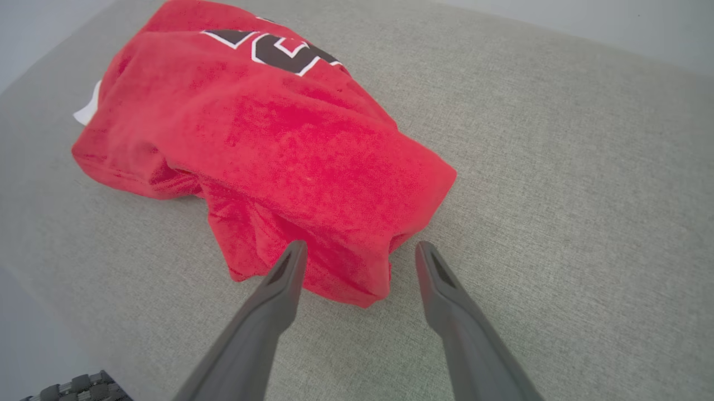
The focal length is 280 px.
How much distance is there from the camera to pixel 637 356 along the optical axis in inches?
5.83

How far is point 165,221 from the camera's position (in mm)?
219

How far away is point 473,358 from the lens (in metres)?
0.06

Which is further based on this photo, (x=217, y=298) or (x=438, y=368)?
(x=217, y=298)

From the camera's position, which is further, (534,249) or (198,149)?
(534,249)

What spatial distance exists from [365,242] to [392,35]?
0.25m

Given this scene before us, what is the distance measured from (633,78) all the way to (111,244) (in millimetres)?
479

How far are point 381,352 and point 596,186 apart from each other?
185 millimetres

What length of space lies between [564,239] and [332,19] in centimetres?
30.6

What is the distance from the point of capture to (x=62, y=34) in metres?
0.38

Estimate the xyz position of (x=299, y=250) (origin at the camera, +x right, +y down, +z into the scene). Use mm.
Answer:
(-21, 19, 101)

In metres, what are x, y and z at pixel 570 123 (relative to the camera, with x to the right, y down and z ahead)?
(0.170, -0.060, 0.214)

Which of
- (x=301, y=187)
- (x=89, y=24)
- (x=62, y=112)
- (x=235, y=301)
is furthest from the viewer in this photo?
(x=89, y=24)

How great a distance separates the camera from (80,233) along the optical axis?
23.1 centimetres

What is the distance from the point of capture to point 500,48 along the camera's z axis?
26.5cm

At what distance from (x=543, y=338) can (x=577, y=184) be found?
0.356 ft

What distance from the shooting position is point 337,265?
0.14 m

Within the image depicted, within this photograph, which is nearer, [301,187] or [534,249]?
[301,187]

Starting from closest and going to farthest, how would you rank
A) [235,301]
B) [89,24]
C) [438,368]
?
[438,368], [235,301], [89,24]

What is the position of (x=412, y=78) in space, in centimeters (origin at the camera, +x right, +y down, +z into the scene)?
(5.1, -10.8, 24.7)

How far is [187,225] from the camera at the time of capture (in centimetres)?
21.4

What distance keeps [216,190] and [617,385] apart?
0.25 meters

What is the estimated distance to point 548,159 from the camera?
0.20 meters
